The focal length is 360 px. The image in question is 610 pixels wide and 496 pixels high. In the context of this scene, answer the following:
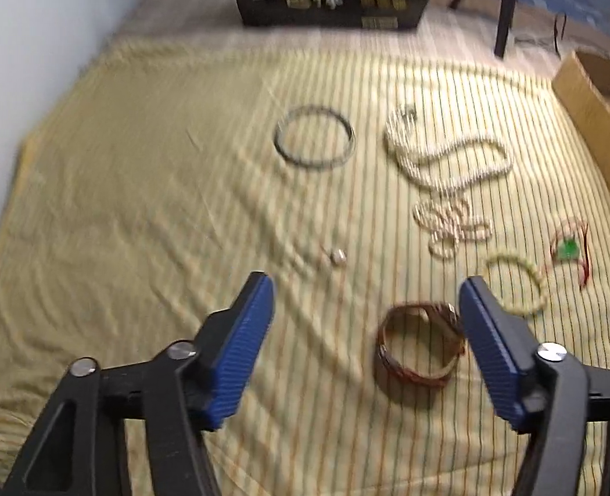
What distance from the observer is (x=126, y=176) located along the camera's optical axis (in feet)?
0.929

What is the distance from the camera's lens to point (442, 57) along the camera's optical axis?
35.7 cm

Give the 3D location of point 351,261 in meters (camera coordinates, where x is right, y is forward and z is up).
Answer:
(0.033, 0.255, -0.009)

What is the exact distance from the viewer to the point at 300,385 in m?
0.221

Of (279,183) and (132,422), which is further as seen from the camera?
(279,183)

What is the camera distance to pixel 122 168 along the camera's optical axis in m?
0.286

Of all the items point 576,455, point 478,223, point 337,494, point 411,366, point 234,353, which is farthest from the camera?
point 478,223

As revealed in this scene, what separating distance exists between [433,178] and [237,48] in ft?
0.867

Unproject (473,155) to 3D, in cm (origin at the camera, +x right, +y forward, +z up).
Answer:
(15.3, 29.4, 8.2)

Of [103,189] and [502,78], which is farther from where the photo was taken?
[502,78]

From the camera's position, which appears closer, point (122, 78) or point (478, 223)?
point (478, 223)

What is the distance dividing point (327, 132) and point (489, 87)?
0.203m

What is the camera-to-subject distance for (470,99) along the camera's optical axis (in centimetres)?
32.5

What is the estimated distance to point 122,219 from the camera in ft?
0.879

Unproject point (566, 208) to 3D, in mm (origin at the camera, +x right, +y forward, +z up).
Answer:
(240, 268, 28)

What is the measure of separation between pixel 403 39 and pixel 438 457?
438mm

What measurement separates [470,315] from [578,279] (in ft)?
0.749

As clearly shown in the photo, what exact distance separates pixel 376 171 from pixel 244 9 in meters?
0.268

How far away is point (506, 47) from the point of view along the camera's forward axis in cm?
38.4

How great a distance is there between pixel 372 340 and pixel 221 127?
219 millimetres

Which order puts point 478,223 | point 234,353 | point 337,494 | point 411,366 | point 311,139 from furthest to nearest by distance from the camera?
point 311,139 → point 478,223 → point 411,366 → point 337,494 → point 234,353

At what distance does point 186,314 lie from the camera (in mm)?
238

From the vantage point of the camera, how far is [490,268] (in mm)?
249
